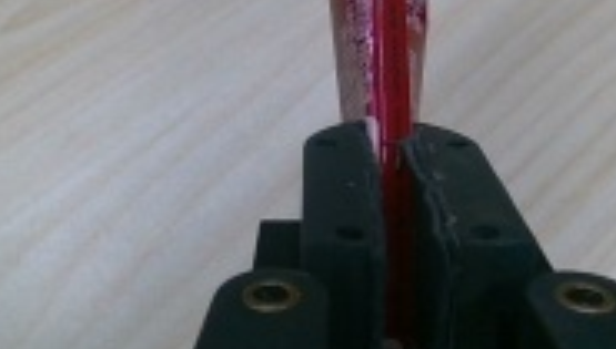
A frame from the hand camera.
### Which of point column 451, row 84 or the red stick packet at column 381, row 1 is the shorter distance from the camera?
The red stick packet at column 381, row 1

